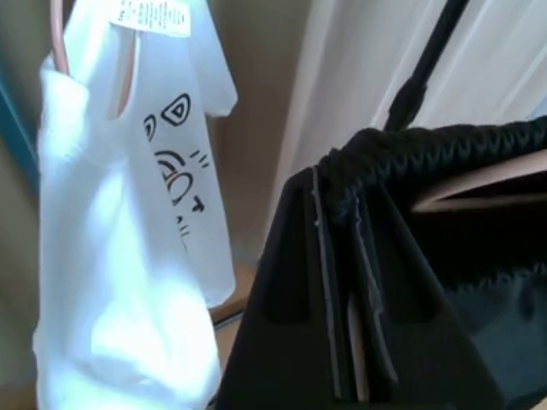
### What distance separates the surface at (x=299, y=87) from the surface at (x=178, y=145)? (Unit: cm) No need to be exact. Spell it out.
Thirty-eight centimetres.

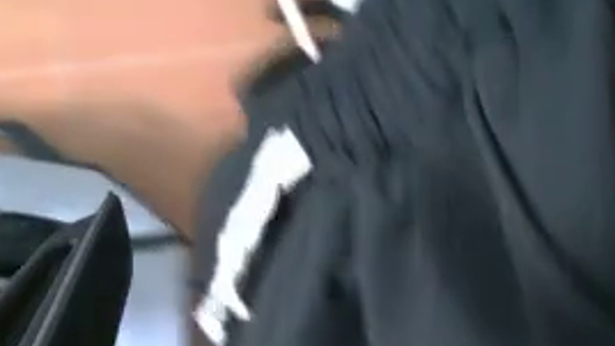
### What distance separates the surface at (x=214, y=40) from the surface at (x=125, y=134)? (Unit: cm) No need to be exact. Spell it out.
Twenty-three centimetres.

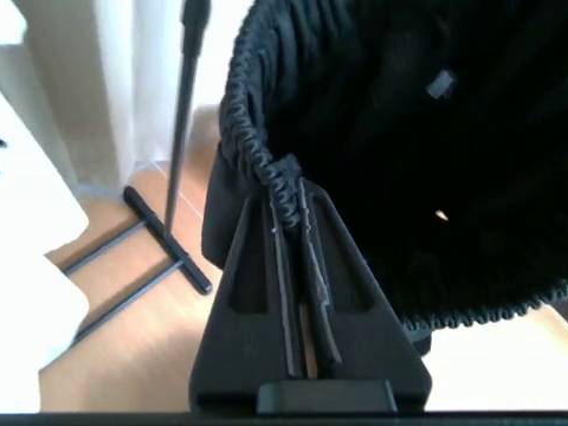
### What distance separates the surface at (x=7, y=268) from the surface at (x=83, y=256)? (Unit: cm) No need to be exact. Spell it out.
Seventy-five centimetres.

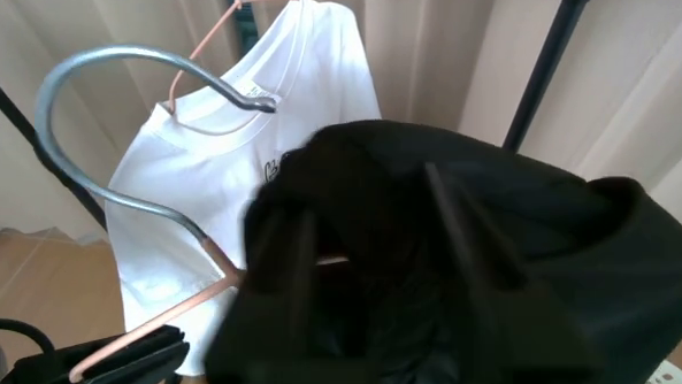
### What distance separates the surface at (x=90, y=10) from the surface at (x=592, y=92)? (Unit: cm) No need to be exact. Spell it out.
Eighty-two centimetres.

